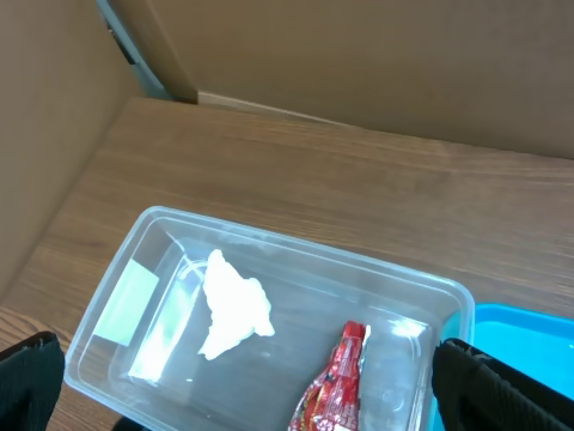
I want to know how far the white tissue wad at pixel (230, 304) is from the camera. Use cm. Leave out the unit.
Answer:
38.7
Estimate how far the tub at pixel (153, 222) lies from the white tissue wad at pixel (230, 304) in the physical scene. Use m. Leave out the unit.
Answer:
0.118
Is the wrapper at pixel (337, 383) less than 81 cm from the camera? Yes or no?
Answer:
Yes
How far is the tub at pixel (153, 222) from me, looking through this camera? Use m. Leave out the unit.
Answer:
0.399
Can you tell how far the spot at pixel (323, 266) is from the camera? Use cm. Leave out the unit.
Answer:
37.7
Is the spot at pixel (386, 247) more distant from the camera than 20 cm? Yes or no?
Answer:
Yes
